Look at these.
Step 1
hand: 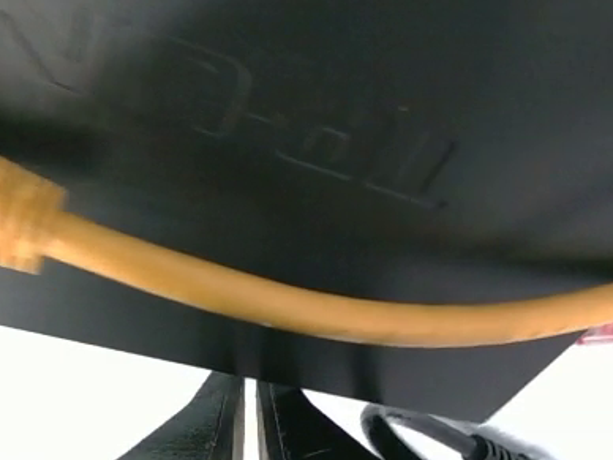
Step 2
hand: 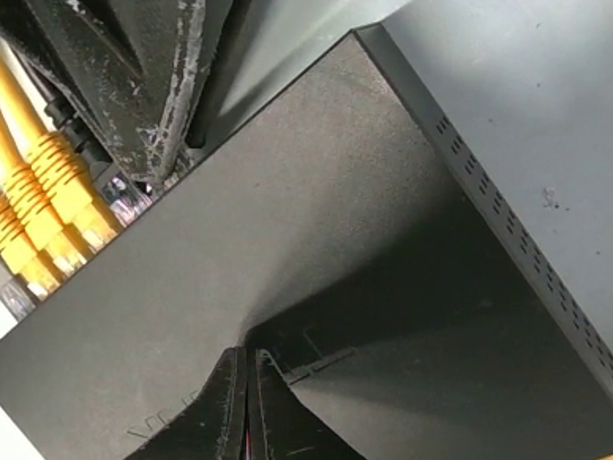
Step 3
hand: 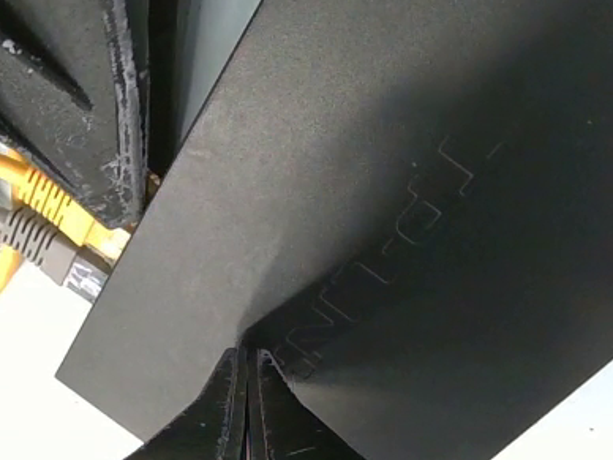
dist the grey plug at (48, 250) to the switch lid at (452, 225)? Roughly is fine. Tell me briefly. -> Roughly 104 millimeters in a straight line.
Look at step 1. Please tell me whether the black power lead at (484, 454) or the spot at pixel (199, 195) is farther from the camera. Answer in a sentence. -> The black power lead at (484, 454) lies farther out.
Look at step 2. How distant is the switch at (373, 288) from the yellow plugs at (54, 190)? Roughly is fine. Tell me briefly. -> Somewhere around 92 millimeters.
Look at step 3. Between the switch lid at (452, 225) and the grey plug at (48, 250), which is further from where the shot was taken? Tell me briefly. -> Probably the grey plug.
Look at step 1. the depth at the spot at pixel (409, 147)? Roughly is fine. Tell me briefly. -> 92 millimeters, roughly.
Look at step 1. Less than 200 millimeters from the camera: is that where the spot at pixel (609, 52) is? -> Yep.
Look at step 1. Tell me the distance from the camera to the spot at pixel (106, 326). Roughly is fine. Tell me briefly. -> About 108 millimeters.
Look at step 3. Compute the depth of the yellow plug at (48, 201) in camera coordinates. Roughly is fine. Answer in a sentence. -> I'd say 156 millimeters.
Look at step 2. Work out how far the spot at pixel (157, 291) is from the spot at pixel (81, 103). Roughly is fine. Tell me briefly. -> Estimated: 49 millimeters.
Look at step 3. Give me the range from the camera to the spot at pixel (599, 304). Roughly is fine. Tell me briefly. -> Maybe 126 millimeters.
